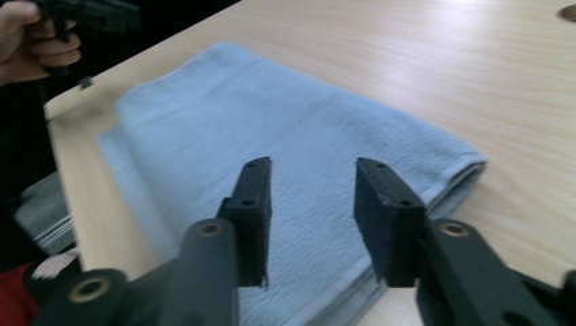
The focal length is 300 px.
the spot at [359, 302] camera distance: 166 mm.
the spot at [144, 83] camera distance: 414 mm.
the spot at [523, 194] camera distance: 189 mm.
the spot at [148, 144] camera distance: 309 mm.
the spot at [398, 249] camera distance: 71 mm.
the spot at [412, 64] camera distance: 317 mm.
